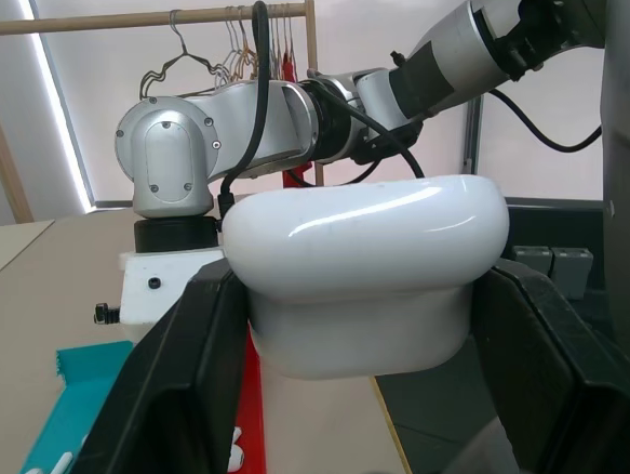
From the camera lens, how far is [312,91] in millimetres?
313

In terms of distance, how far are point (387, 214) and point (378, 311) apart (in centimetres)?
2.4

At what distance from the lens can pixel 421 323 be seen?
0.092 metres

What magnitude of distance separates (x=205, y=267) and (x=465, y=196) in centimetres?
5.4

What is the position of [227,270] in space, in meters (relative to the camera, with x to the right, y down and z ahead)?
(-0.018, 0.007, 0.088)

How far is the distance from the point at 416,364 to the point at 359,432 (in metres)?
0.176

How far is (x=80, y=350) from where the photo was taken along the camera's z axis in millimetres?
296

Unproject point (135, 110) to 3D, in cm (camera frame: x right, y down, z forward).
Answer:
(-10.0, -7.0, 23.8)

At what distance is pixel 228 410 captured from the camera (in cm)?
7.4

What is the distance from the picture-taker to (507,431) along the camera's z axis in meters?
0.074

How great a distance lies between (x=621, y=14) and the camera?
0.226 metres

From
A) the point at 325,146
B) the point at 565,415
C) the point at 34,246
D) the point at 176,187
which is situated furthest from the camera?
the point at 34,246

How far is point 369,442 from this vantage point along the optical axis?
0.796 feet

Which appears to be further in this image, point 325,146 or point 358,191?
point 325,146

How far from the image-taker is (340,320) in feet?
0.297

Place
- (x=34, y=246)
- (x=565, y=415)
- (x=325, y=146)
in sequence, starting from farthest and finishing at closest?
(x=34, y=246) > (x=325, y=146) > (x=565, y=415)

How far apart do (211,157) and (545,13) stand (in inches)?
8.77

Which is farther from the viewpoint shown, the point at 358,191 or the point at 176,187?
the point at 176,187

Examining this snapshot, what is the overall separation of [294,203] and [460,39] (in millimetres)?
269

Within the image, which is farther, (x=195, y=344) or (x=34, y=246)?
(x=34, y=246)

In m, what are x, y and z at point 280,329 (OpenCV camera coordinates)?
(-0.007, 0.020, 0.091)

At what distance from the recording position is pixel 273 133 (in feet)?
0.923
